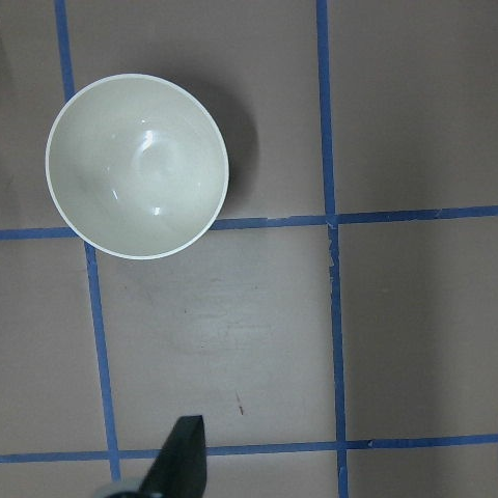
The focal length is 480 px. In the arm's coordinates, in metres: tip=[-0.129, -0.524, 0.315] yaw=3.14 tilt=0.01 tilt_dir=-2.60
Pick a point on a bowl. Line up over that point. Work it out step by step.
Bowl: pixel (137, 161)
Where the gripper would land: (324, 273)
Error right in the picture ~ -0.178 m
Error up in the picture ~ 0.114 m
Picture right, in the arm's axes = (cos(yaw), sin(yaw)) = (cos(3.14), sin(3.14)) = (-1.000, 0.002)
Picture up, in the arm's axes = (-sin(yaw), cos(yaw)) = (-0.002, -1.000)
Move = error right * picture right + error up * picture up = -0.178 * (-1.000, 0.002) + 0.114 * (-0.002, -1.000) = (0.178, -0.114) m
Goal = tip + move = (-0.129, -0.524) + (0.178, -0.114) = (0.049, -0.638) m
Distance to move = sqrt(0.178**2 + (-0.114)**2) = 0.211 m
Already lined up (within 0.02 m)? 0.211 >= 0.02, so no
